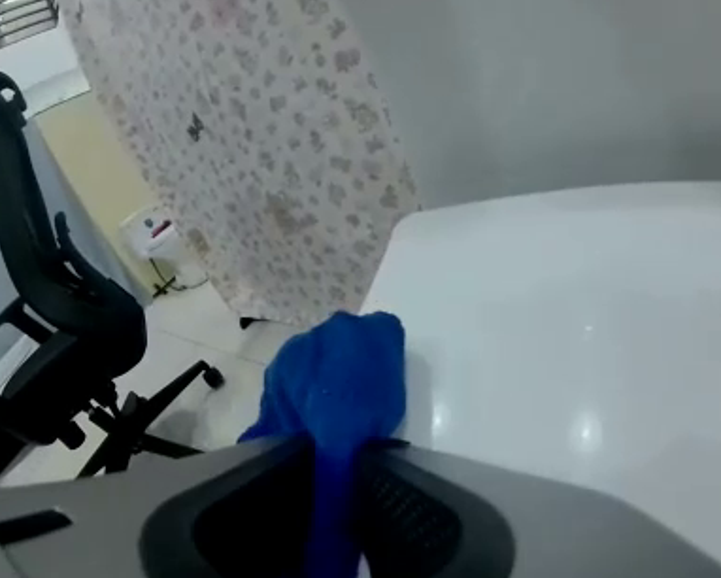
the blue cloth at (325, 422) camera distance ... 0.097 metres.
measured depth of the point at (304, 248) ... 0.708 metres.
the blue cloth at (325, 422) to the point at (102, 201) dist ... 2.257 metres.
